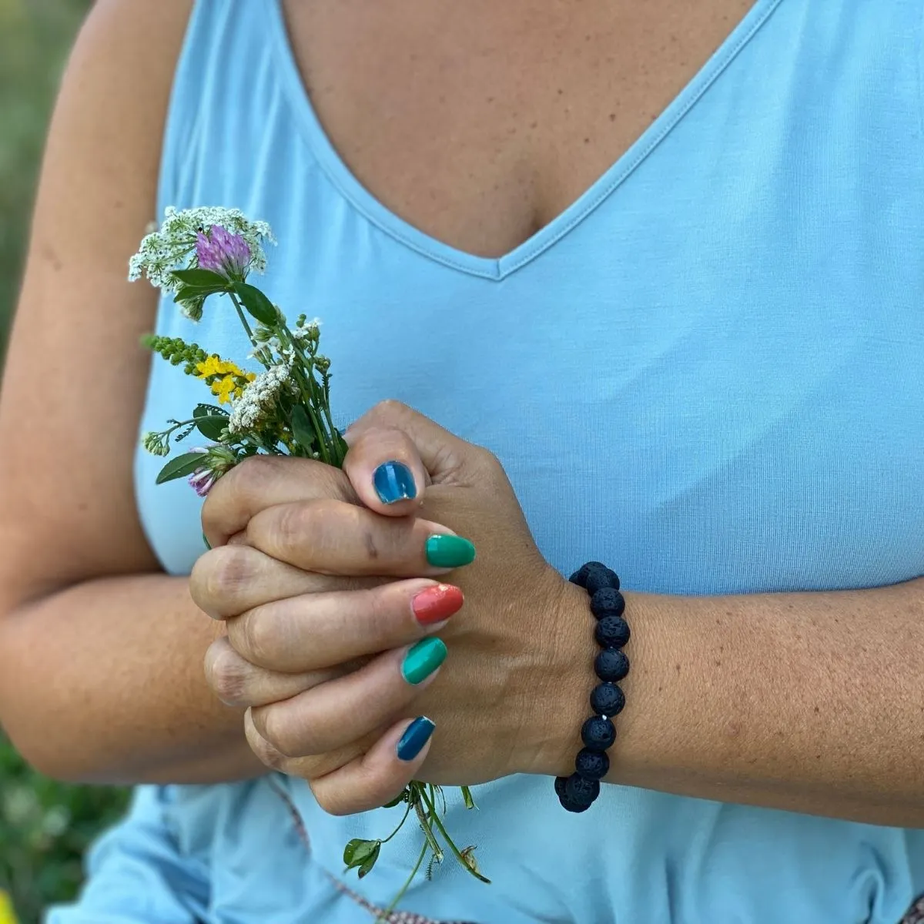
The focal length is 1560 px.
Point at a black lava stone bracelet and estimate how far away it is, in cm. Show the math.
Pixel: (604, 691)
Opposite edges: (585, 809), (610, 569)
Size in pixels = √((610 − 585)² + (809 − 569)²) = 241 px
Real size ≈ 7.2 cm
Depth = focal length × real size / size in pixels = 1560 × 7.2 / 241 = 46.6 cm
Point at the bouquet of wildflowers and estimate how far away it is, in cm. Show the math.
Pixel: (262, 413)
Opposite edges: (184, 213), (428, 873)
Size in pixels = √((428 − 184)² + (873 − 213)²) = 704 px
Real size ≈ 19.7 cm
Depth = focal length × real size / size in pixels = 1560 × 19.7 / 704 = 43.7 cm
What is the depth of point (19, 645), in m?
0.59
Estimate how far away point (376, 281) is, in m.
0.55
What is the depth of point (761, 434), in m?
0.51
